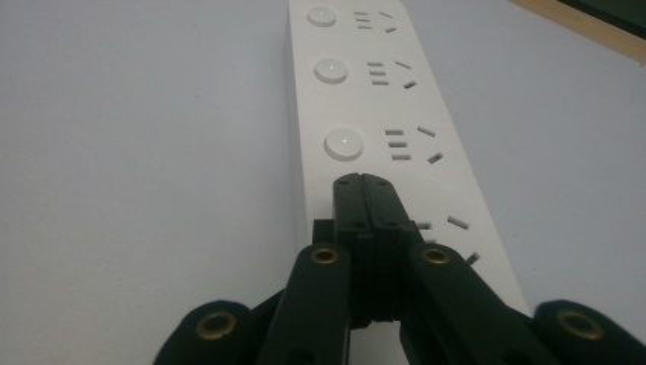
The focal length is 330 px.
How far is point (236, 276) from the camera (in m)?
0.13
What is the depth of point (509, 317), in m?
0.05
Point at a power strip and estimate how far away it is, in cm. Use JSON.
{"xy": [374, 126], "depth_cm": 14.1}
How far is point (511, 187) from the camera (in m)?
0.18
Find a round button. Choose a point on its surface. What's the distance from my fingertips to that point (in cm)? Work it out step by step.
Where the fingertips would meet: pixel (348, 201), depth: about 11.2 cm
Round button: pixel (343, 143), depth: about 12.1 cm
Ahead = object depth - fingertip depth = 12.1 - 11.2 = 0.9 cm
Right of the fingertips: about -0.1 cm
Down from the fingertips: about -2.1 cm
Distance = sqrt(ahead^2 + right^2 + down^2) = sqrt(0.9^2 + (-0.1)^2 + (-2.1)^2) = 2.3 cm
